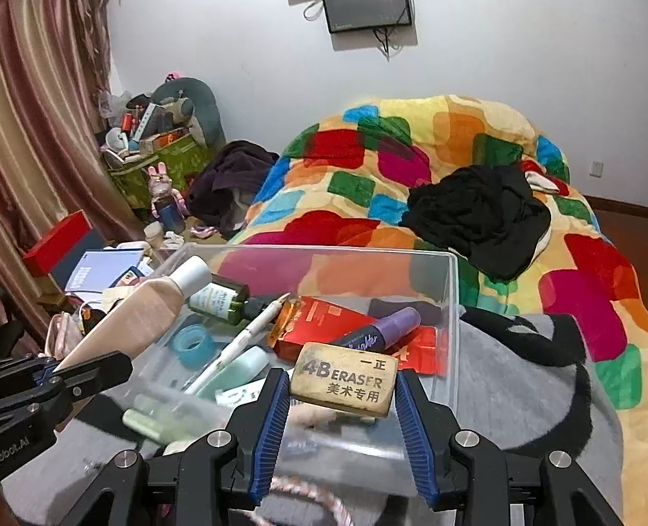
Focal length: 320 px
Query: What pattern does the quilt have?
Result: It has a multicoloured pattern of flowers and square blocks.
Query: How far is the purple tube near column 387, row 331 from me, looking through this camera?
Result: About 23.0 centimeters.
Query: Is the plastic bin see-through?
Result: Yes, it is.
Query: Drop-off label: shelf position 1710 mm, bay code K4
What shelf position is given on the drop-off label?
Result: The shelf position is 1710 mm.
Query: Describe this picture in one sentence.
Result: A robot gripper holds a small tan eraser above a clear plastic bin of assorted items, with a colourful quilt and cluttered belongings in the room behind.
